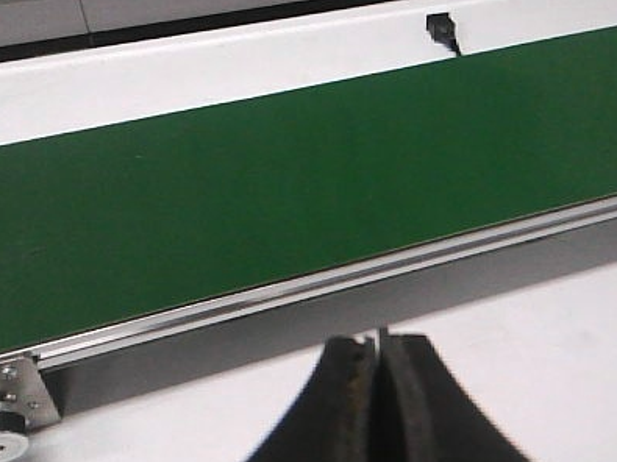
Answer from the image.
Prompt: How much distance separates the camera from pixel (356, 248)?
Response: Roughly 0.416 meters.

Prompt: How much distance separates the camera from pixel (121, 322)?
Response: Roughly 0.393 meters.

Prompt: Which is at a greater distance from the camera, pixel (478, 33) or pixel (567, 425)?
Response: Pixel (478, 33).

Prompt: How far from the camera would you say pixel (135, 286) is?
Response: Roughly 0.406 meters.

